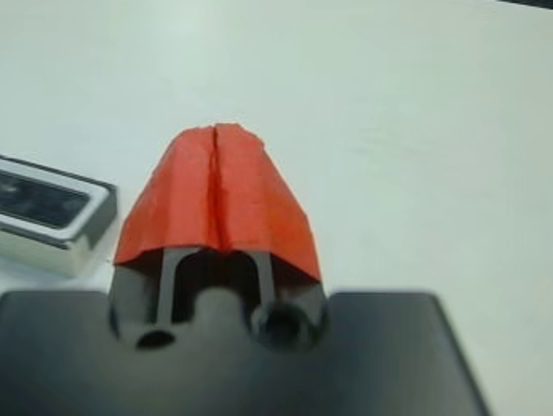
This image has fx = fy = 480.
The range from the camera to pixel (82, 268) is 225 millimeters.
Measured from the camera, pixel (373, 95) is 399 millimeters away.
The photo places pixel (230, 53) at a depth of 433 millimeters.
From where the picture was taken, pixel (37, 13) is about 453 millimeters away.
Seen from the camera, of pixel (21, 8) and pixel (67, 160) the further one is pixel (21, 8).
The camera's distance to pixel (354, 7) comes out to 561 millimeters.
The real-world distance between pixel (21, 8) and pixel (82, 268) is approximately 376 millimeters.
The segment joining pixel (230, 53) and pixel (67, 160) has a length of 205 millimeters.
